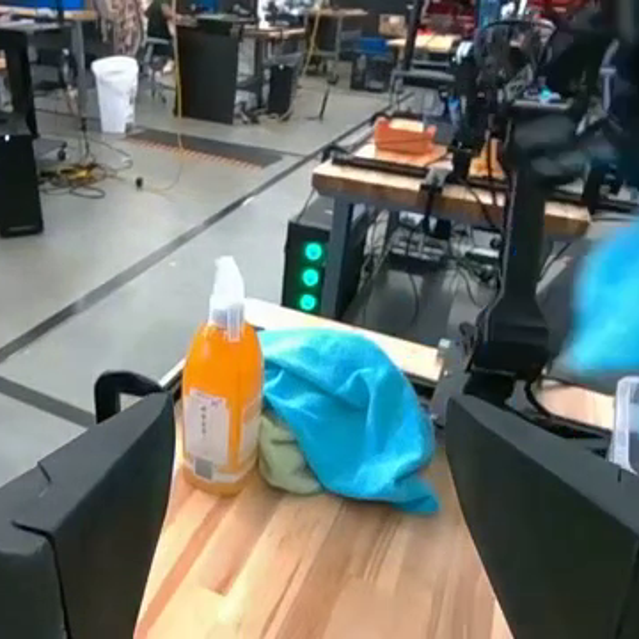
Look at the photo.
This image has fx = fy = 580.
The left-right offset of the orange bottle with respect to the end effector is 2.0 inches to the left.
Ignoring sideways offset, the orange bottle is ahead of the fingertips along the approach axis by 15.7 inches.
